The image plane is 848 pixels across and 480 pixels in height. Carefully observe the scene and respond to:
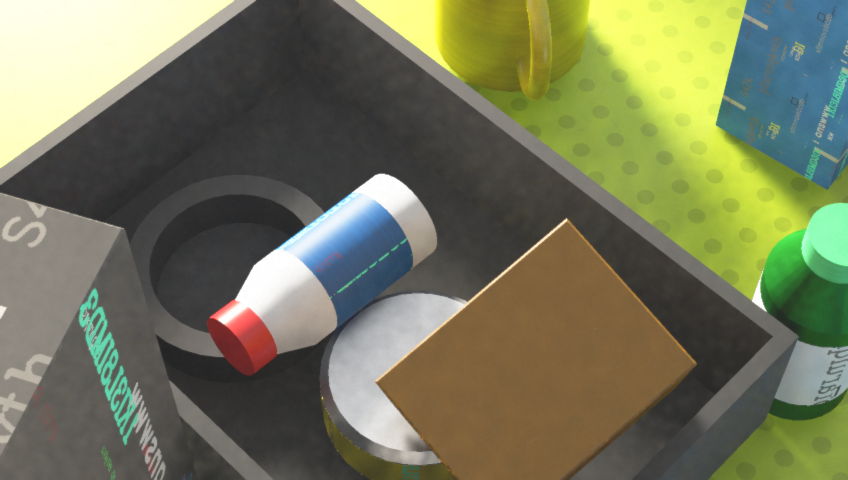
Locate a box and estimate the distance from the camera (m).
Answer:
(537, 368), 0.567 m

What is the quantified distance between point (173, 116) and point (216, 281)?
0.268 feet

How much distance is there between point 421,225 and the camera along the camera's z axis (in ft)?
2.25

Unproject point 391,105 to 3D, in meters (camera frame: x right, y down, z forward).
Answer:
(-0.016, -0.065, 0.760)

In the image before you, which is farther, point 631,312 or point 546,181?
point 546,181

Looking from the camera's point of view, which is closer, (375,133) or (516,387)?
(516,387)

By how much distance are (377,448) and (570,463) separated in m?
0.12

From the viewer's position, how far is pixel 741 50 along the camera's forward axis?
0.74 m

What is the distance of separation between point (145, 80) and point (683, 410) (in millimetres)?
284

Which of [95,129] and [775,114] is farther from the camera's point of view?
[775,114]

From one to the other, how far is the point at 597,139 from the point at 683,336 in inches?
5.32

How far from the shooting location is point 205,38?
725 mm

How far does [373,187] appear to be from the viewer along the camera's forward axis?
0.69 meters

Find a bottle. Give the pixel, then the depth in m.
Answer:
(325, 274), 0.661 m

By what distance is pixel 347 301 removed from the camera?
2.190ft

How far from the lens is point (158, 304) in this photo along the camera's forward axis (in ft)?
2.30

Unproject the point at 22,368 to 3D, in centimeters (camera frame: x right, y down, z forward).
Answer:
(-12.1, 3.9, 47.3)

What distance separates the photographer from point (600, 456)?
0.69 m

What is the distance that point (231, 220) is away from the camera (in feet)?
2.47
